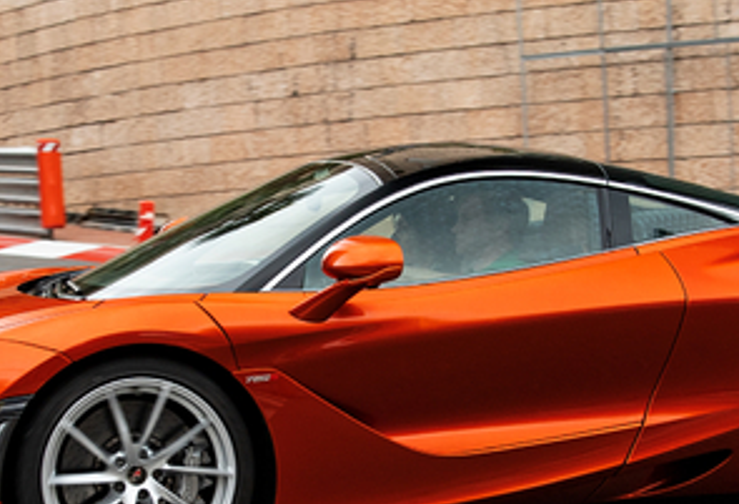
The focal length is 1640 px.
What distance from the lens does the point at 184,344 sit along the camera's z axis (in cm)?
435

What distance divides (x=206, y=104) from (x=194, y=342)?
1397cm

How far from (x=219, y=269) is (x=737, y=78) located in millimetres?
10959

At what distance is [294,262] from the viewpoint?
4.68 meters

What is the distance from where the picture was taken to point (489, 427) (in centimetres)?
466

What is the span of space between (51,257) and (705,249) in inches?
430

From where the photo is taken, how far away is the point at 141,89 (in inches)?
744

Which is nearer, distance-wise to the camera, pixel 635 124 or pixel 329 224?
pixel 329 224

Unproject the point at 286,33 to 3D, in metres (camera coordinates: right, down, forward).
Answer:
(-0.88, -2.31, 17.43)

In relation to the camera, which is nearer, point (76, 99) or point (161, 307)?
point (161, 307)

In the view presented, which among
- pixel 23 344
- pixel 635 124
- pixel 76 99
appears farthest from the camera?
pixel 76 99

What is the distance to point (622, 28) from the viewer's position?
606 inches

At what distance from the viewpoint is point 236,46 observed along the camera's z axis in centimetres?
1789

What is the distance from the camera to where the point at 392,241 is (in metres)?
4.48

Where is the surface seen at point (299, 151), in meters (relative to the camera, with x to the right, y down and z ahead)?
(-0.74, -1.05, 17.27)

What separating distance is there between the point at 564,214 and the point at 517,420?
27.5 inches

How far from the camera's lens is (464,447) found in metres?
4.61

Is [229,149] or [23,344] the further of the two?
[229,149]

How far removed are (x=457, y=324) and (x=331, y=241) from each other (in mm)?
436

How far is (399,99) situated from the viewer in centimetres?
1658

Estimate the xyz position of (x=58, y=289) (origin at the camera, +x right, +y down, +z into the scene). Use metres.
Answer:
(-0.95, 0.11, 4.97)

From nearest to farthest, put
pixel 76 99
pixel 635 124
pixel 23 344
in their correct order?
pixel 23 344 → pixel 635 124 → pixel 76 99

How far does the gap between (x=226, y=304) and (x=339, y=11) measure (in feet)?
42.0
